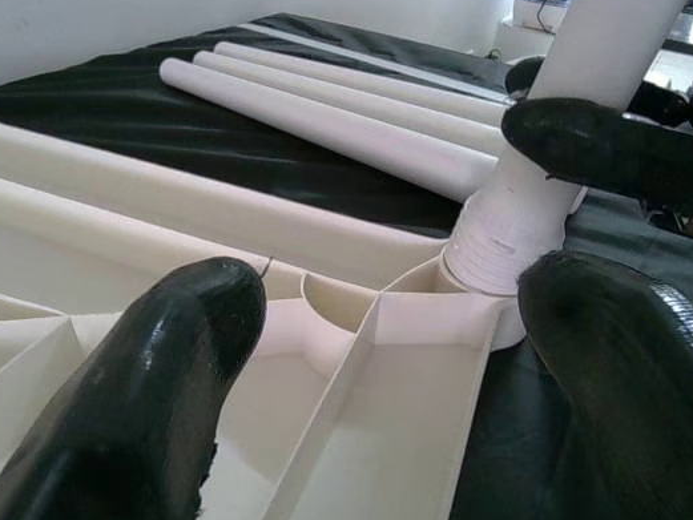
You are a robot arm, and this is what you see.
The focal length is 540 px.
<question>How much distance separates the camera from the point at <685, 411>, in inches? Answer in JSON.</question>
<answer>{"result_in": 2.4}</answer>
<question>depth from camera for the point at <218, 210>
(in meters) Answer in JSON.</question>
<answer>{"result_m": 0.298}</answer>
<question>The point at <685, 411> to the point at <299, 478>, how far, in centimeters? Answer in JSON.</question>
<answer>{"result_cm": 14.4}</answer>
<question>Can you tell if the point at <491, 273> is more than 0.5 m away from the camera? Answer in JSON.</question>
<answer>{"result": false}</answer>
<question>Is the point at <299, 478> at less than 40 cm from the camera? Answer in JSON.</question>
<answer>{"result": true}</answer>
